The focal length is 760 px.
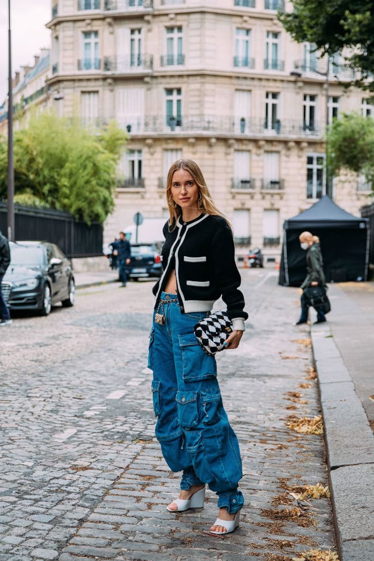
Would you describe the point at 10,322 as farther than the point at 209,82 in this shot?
No

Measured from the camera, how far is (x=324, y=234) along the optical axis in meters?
27.3

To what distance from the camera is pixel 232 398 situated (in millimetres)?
7570

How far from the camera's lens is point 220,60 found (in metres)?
47.6

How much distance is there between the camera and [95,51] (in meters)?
48.8

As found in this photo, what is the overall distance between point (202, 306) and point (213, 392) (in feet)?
1.45

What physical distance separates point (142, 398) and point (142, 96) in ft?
140

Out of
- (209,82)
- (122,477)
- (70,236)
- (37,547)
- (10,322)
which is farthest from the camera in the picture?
(209,82)

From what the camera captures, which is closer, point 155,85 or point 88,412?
point 88,412

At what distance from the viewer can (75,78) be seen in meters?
48.8

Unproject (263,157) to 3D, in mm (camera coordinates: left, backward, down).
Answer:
(-4904, -48781, -7821)

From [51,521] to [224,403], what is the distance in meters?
3.40

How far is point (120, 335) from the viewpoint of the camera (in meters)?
12.4

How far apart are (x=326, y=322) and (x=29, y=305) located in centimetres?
583

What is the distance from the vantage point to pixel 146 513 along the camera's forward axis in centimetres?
417

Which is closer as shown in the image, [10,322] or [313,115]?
[10,322]

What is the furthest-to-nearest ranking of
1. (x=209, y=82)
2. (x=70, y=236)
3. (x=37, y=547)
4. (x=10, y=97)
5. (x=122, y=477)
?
(x=209, y=82), (x=70, y=236), (x=10, y=97), (x=122, y=477), (x=37, y=547)

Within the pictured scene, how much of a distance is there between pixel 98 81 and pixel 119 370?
4186 centimetres

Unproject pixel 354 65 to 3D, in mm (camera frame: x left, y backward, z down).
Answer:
(-3830, -17516, -4916)

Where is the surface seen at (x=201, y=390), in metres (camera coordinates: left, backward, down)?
(-0.07, -3.85, 0.55)

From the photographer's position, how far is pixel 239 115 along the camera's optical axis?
48188mm

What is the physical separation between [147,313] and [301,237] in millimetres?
3868

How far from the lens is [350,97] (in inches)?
1978
